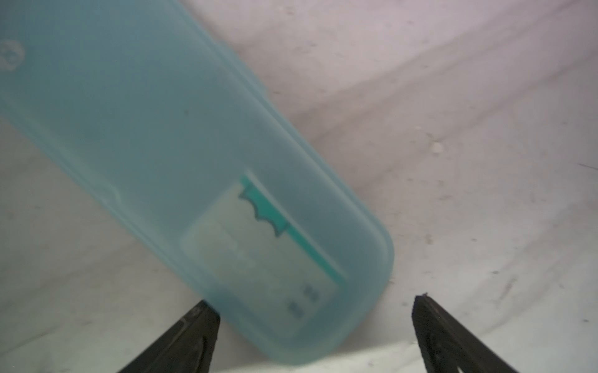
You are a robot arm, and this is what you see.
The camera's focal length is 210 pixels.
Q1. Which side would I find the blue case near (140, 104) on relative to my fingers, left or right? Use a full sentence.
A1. Horizontally, the blue case near (140, 104) is offset from the gripper to the left.

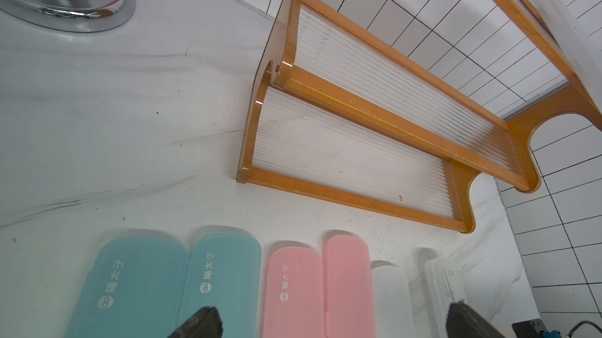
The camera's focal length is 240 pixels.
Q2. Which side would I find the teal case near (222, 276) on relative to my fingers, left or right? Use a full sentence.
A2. Horizontally, the teal case near (222, 276) is offset from the gripper to the left.

